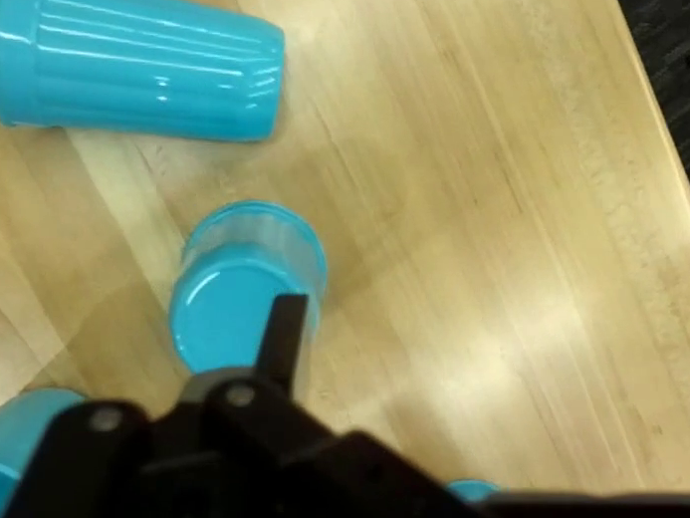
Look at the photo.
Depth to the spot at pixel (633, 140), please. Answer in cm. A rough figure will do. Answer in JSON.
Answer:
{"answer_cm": 40}
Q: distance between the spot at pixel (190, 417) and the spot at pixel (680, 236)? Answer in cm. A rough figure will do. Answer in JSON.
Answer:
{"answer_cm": 37}
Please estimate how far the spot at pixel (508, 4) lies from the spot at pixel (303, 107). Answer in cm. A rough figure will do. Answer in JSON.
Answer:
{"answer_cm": 12}
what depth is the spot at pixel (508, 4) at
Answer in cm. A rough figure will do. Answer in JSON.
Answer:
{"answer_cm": 39}
